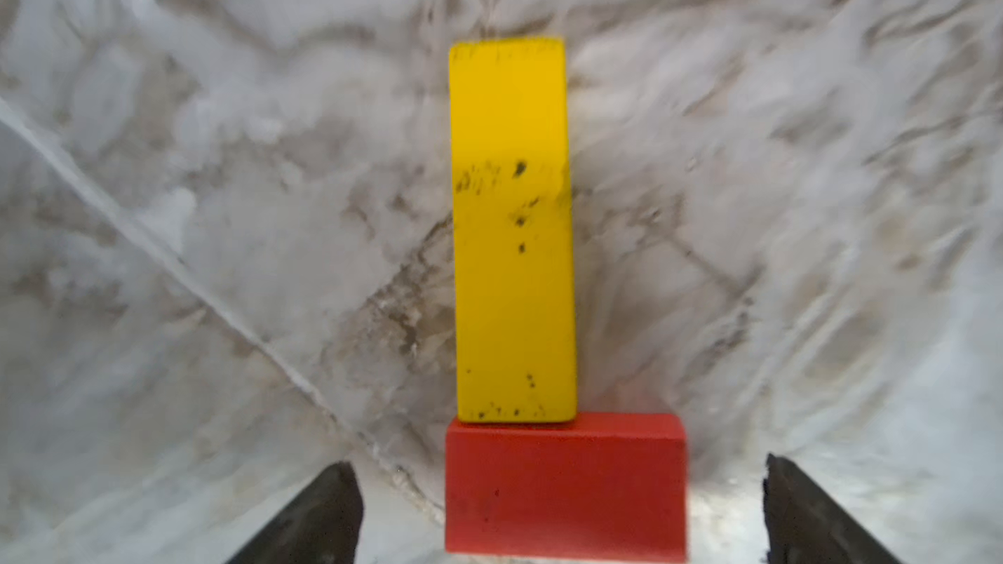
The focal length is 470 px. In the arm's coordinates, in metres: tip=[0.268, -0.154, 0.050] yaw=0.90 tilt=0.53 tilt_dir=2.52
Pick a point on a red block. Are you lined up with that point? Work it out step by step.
Red block: pixel (576, 488)
Where the gripper would land: (563, 440)
Offset right in the picture ≈ 0.003 m
Offset up in the picture ≈ -0.012 m
Picture right, in the arm's axes = (cos(yaw), sin(yaw)) = (cos(0.90), sin(0.90)) = (0.622, 0.783)
Picture up, in the arm's axes = (-sin(yaw), cos(yaw)) = (-0.783, 0.622)
Move = offset right × picture right + offset up × picture up = 0.003 × (0.622, 0.783) + (-0.012) × (-0.783, 0.622) = (0.011, -0.005) m
New position = tip + move = (0.268, -0.154) + (0.011, -0.005) = (0.279, -0.159) m
Distance to move = √(0.011² + (-0.005)²) = 0.012 m
Lined up (within 0.02 m)? 0.012 < 0.02, so yes
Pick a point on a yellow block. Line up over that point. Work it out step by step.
Yellow block: pixel (510, 108)
Where the gripper would land: (563, 440)
Offset right in the picture ≈ -0.014 m
Offset up in the picture ≈ 0.078 m
Picture right, in the arm's axes = (cos(yaw), sin(yaw)) = (cos(0.90), sin(0.90)) = (0.622, 0.783)
Picture up, in the arm's axes = (-sin(yaw), cos(yaw)) = (-0.783, 0.622)
Move = offset right × picture right + offset up × picture up = -0.014 × (0.622, 0.783) + 0.078 × (-0.783, 0.622) = (-0.070, 0.038) m
New position = tip + move = (0.268, -0.154) + (-0.070, 0.038) = (0.198, -0.116) m
Distance to move = √((-0.070)² + 0.038²) = 0.080 m
Lined up before moving (within 0.02 m)? 0.080 ≥ 0.02, so no
